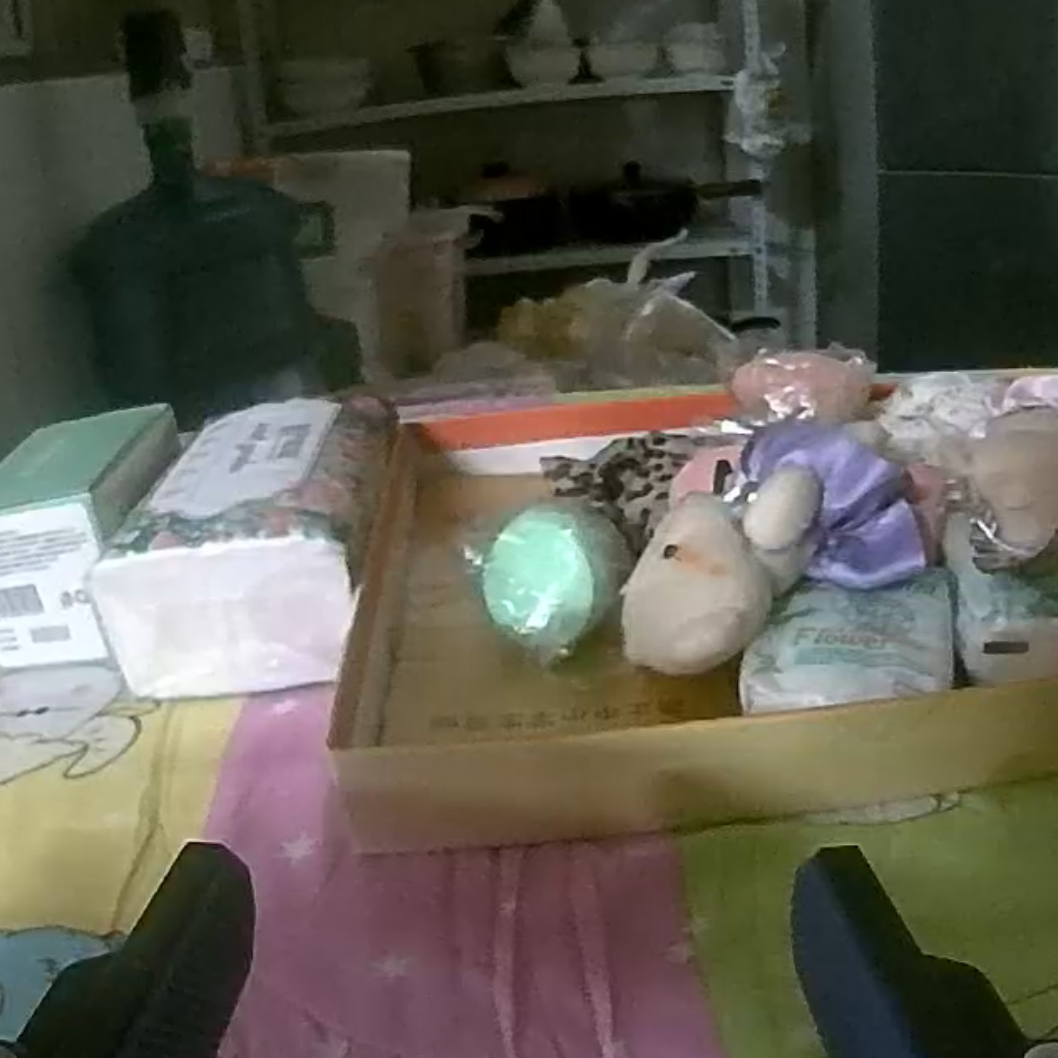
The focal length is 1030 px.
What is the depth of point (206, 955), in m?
0.098
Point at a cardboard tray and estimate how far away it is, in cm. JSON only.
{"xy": [538, 764], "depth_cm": 23.6}
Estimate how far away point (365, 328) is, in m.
1.410
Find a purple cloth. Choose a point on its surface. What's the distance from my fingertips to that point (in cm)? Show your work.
Where the fingertips would meet: pixel (540, 874), depth ≈ 12.9 cm
Purple cloth: pixel (864, 529), depth ≈ 29.0 cm
Ahead = object depth - fingertip depth = 29.0 - 12.9 = 16.1 cm
Right of the fingertips ≈ 9.6 cm
Down from the fingertips ≈ -5.4 cm
Straight-line distance = √(ahead² + right² + down²) = √(16.1² + 9.6² + (-5.4)²) = 19.5 cm
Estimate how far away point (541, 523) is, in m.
0.312
